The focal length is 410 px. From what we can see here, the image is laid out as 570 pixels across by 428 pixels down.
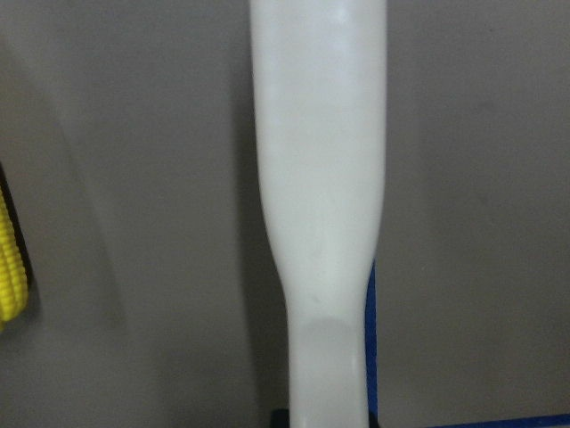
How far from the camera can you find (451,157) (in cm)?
25.2

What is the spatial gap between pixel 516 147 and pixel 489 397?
0.583 ft

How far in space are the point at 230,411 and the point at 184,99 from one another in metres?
0.214

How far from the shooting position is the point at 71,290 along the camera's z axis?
0.267 meters

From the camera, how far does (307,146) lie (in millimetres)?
122

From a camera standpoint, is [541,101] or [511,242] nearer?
[541,101]

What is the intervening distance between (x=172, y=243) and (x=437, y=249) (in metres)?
0.170

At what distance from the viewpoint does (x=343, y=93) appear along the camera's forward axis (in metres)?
0.120

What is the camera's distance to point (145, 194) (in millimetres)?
253

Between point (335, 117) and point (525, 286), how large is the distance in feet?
0.739

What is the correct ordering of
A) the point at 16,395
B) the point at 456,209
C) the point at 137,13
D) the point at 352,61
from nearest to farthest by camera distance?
the point at 352,61 → the point at 137,13 → the point at 456,209 → the point at 16,395

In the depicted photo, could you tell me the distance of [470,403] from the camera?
29.6cm

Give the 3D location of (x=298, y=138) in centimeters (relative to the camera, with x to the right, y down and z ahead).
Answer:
(0.4, -2.2, 12.3)

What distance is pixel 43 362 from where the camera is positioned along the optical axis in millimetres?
279

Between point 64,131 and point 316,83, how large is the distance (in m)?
0.186

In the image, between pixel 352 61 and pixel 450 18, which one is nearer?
pixel 352 61

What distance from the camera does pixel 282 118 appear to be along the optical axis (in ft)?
0.406

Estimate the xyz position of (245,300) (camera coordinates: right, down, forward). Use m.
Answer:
(-0.027, 0.058, 0.272)

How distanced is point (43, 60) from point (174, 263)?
139 mm

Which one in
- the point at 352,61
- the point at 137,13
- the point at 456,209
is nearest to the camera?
the point at 352,61

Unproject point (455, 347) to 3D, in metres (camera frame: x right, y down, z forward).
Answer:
(0.117, 0.093, 0.284)

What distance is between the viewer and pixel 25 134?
0.242 m

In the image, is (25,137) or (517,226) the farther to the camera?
(517,226)
